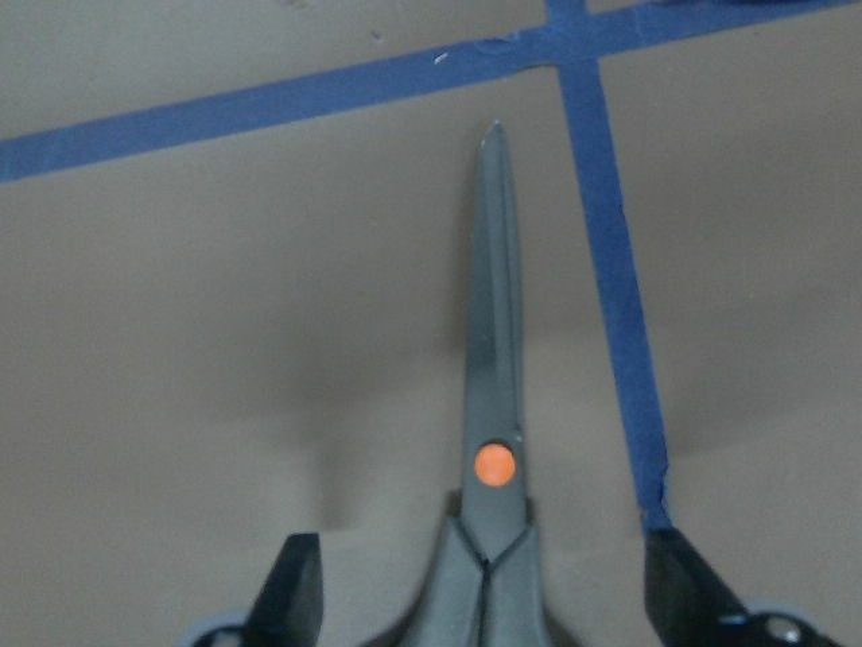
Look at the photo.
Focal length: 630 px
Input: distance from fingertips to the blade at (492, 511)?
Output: 12 mm
